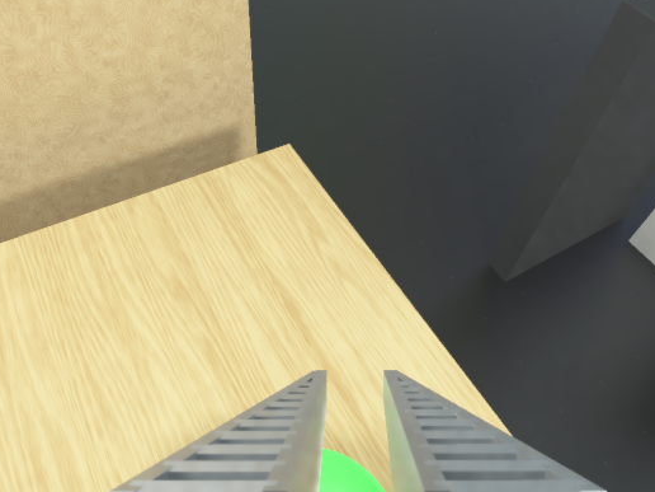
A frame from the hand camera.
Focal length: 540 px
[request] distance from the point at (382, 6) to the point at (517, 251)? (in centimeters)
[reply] ~157.5 cm
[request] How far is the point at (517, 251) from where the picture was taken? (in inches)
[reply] ~61.2 in
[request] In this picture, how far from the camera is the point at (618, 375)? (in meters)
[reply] ~1.501 m
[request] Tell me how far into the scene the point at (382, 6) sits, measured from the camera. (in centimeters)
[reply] ~258.1 cm
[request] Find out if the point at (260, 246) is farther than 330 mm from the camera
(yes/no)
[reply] yes
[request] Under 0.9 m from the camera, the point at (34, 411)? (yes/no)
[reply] yes
